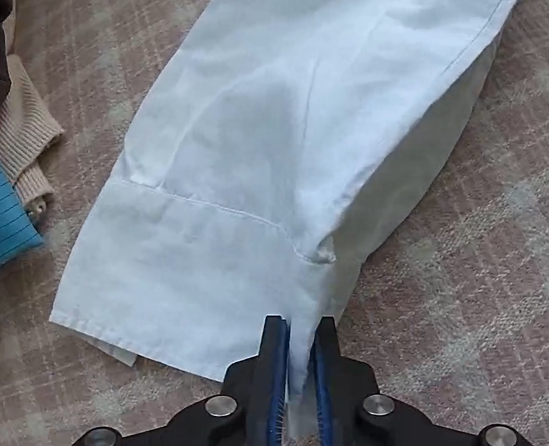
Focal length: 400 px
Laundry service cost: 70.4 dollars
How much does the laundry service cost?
The laundry service costs 70.4 dollars.
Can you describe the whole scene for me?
A white garment lies across a brownish, faintly checked fabric surface, with a fold of it between the black fingers of your gripper. At the left edge there are parts of a beige ribbed cloth, something bright blue and something black.
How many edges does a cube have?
A cube has 12 edges.
Guess how far the spot at (186,277) is from the lens. (in m) Leave out the unit.
0.135
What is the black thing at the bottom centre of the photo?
Your gripper
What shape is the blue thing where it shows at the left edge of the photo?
The part of it that shows narrows to a pointed corner.
